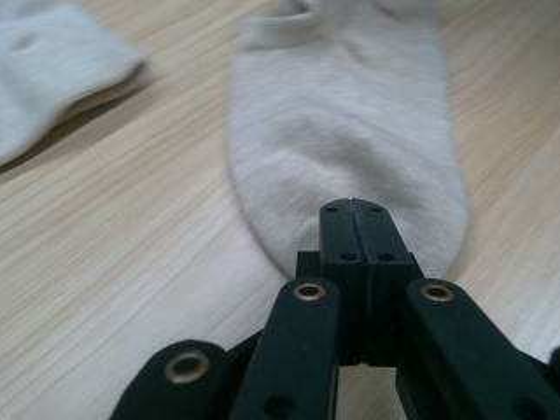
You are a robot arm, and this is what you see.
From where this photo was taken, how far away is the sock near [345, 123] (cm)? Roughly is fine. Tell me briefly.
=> The sock near [345, 123] sits 13 centimeters from the camera.
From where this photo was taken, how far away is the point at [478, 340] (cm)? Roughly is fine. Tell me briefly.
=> The point at [478, 340] sits 5 centimeters from the camera.
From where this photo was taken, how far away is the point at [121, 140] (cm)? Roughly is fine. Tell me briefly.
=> The point at [121, 140] sits 14 centimeters from the camera.
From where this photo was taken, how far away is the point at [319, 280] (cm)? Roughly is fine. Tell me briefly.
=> The point at [319, 280] sits 7 centimeters from the camera.
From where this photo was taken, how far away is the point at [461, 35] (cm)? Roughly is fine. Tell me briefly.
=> The point at [461, 35] sits 16 centimeters from the camera.
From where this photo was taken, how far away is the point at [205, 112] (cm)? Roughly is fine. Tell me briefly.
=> The point at [205, 112] sits 15 centimeters from the camera.
